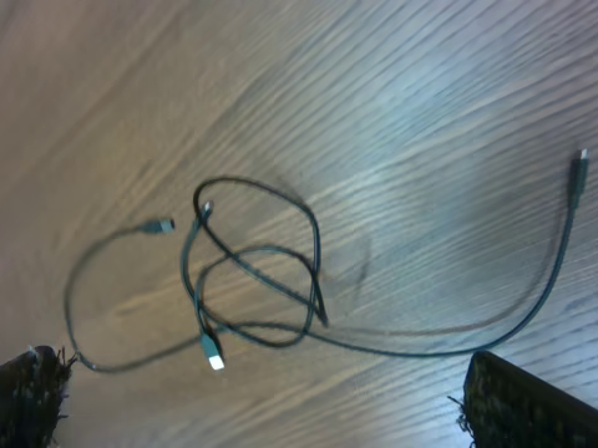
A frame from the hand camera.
Q: How far does the camera sit from point <380, 330>? (Unit: cm) Use a full sentence.
A: Point <380, 330> has a depth from the camera of 37.6 cm.
Q: Estimate the distance from the camera to point <416, 212>. (Unit: cm) Use a full sentence.
A: The distance from the camera to point <416, 212> is 34.3 cm.
Q: Compute the norm of the vector from point <196, 368> to point <584, 214>. (Unit: cm) Use a full sentence.
A: Between point <196, 368> and point <584, 214>, the distance is 40.3 cm.
